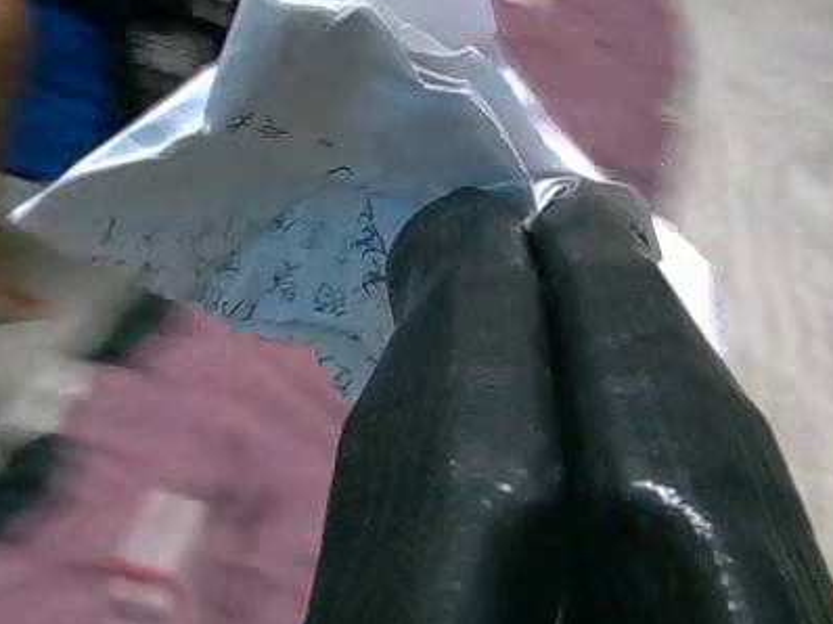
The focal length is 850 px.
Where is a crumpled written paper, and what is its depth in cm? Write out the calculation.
Pixel: (314, 145)
Edges: (172, 298), (493, 12)
Size in pixels = sqrt((493 - 172)^2 + (298 - 12)^2) = 430 px
Actual size: about 5.6 cm
Distance = focal length * actual size / size in pixels = 850 * 5.6 / 430 = 11.1 cm
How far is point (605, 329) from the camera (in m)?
0.066
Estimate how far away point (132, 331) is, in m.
0.589
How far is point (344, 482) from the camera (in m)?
0.063
